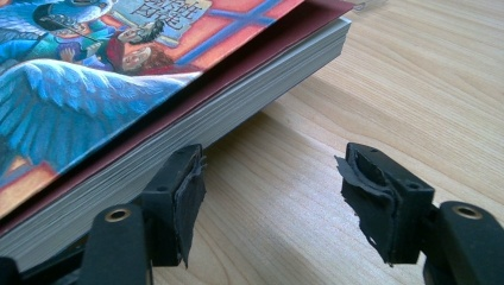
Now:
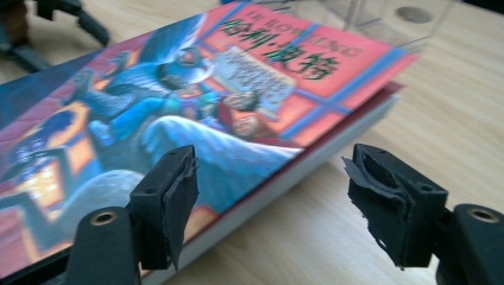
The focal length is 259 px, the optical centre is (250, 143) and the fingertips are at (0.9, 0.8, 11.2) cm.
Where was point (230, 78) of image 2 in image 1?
[133, 12]
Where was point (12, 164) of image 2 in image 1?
out of view
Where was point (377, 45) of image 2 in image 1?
out of view
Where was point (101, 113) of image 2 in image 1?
out of view
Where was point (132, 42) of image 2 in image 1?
out of view
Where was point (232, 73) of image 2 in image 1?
[137, 6]
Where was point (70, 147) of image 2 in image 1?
out of view
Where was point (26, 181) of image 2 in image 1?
out of view
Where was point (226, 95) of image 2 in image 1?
[122, 30]
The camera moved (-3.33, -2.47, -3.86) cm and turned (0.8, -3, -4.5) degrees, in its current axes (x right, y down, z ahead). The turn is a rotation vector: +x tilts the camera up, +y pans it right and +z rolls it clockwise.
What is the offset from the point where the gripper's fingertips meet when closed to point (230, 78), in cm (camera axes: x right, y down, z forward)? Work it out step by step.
In image 1: (133, 12)
Lens distortion: small
With the camera's turn undone = (133, 12) rotated by (-0.8, 3, 4.5) degrees = (160, 11)
Shift in x = 160 - 230 = -70 px
Pixels from centre = 160 - 250 = -90 px
Depth = (focal length * move right - pixels from centre * move ahead) / shift = (259 * (-3.33) - (-90) * (-3.86)) / (-70) = (-862.47 - 347.4) / (-70) = -1209.87 / (-70) = 17.3 cm
Right of the camera = (x - centre x) * depth / focal length = (230 - 250) * 17.3 / 259 = -1.3 cm
Down from the camera = (y - centre y) * depth / focal length = (78 - 143) * 17.3 / 259 = -4.3 cm
From the fingertips = (right, down, depth) - fingertips = (-1.3, -4.3, 17.3) - (0.9, 0.8, 11.2) = (-2.2, -5.1, 6.1) cm
Would the fingertips close on that exact spot? no
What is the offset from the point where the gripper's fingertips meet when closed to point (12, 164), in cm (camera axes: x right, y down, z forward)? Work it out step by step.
In image 1: out of view, so can't triangulate
Depth: about 13.3 cm
Right of the camera: about -12.4 cm
Down from the camera: about 1.1 cm
From the fingertips = (right, down, depth) - fingertips = (-12.4, 1.1, 13.3) - (0.9, 0.8, 11.2) = (-13.3, 0.3, 2.1) cm
Would the fingertips close on that exact spot? no
